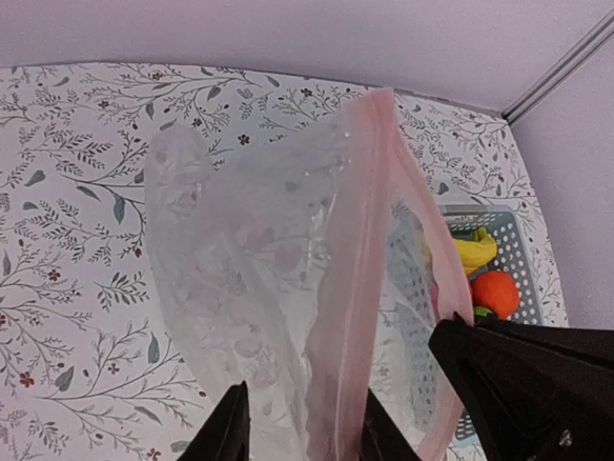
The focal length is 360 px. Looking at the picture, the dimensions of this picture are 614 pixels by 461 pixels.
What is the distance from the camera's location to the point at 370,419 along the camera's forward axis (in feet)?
0.248

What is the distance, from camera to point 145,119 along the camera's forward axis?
443 mm

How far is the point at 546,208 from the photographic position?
26.92 inches

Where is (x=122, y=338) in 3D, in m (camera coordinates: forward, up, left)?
(0.344, -0.119, 0.200)

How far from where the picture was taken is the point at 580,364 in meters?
0.082

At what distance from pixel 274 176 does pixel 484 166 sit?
416 mm

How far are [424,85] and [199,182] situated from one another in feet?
1.558

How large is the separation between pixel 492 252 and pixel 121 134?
0.539m

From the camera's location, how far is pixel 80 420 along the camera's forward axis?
296 mm

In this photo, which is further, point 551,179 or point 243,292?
point 551,179

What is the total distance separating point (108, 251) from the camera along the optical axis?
37.2 centimetres

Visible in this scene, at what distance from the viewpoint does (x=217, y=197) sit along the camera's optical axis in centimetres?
43.3

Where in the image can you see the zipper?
[355, 234]

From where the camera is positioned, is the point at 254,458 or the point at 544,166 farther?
the point at 544,166

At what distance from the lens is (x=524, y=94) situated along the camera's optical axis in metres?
0.683

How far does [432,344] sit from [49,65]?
2.029ft

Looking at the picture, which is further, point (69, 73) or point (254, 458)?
point (69, 73)

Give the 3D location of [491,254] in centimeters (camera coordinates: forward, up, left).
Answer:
(46.3, -3.5, -26.1)
